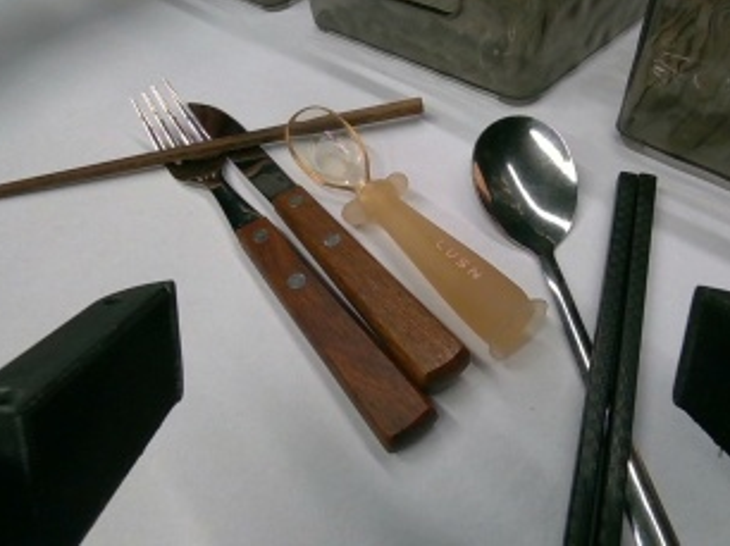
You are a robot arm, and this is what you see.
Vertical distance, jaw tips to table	4.4 cm.
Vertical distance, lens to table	13.4 cm.
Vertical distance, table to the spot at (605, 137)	0.0 cm.
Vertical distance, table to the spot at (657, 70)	3.2 cm.
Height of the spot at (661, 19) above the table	4.8 cm.
